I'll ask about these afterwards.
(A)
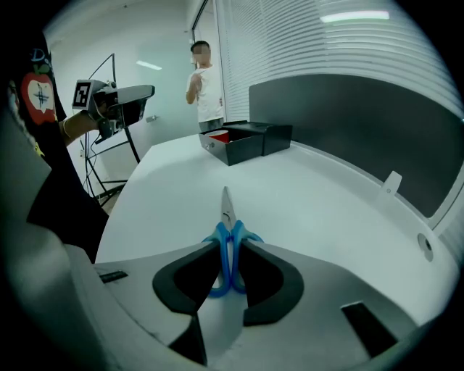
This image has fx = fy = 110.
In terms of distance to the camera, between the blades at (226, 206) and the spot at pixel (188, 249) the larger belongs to the blades at (226, 206).
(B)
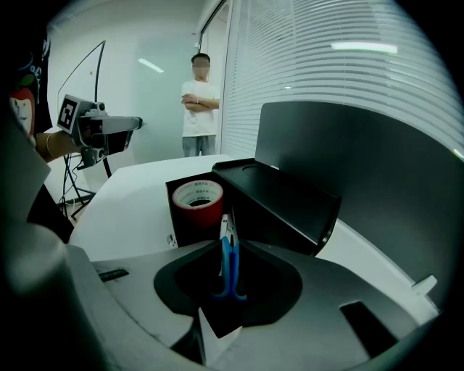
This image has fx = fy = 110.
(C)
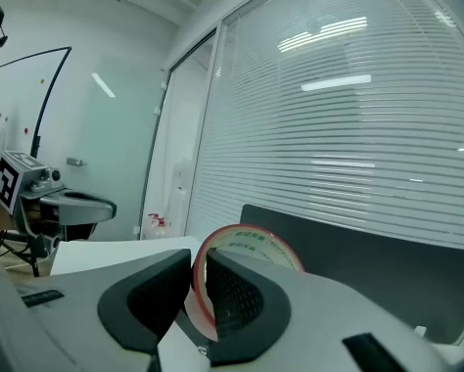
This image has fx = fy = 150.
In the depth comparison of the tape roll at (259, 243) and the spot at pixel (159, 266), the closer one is the spot at pixel (159, 266).
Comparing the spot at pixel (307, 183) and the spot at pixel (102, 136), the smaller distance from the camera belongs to the spot at pixel (307, 183).
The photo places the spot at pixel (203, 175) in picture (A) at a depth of 0.239 m.
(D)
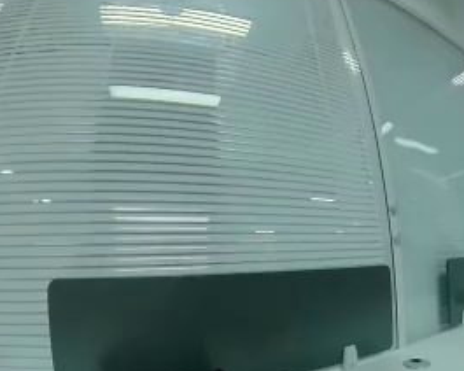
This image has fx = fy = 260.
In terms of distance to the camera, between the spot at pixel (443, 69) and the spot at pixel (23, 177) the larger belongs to the spot at pixel (443, 69).
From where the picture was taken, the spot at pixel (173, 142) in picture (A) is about 0.601 m away.
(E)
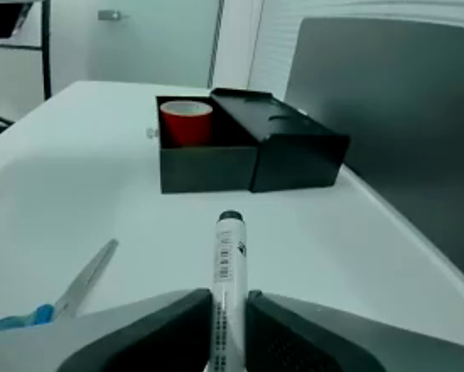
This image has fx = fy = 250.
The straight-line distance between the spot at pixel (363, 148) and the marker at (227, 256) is 0.324 m.
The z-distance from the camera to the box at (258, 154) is 0.295 m.
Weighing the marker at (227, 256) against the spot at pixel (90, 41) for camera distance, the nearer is the marker at (227, 256).
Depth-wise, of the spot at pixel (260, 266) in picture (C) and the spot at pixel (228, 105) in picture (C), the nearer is the spot at pixel (260, 266) in picture (C).
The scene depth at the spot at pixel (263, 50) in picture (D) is 0.785 m.
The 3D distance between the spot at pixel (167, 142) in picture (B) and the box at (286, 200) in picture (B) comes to 1.616 m.
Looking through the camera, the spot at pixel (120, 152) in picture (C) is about 1.199 m away.
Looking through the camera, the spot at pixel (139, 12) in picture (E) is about 1.453 m away.
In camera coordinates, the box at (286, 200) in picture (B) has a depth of 0.155 m.
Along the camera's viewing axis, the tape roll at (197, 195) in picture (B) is 0.226 m out.
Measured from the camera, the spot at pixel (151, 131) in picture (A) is 1.363 m away.
